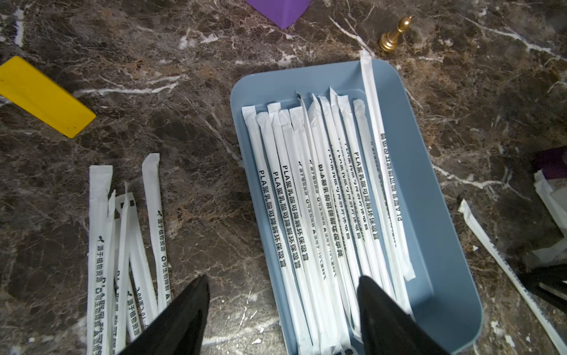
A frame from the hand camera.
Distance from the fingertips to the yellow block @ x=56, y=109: 22.9cm.
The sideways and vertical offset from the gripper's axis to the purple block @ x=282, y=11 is 0.5cm right and 13.9cm up.
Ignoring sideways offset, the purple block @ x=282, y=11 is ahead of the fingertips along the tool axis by 22.2cm.
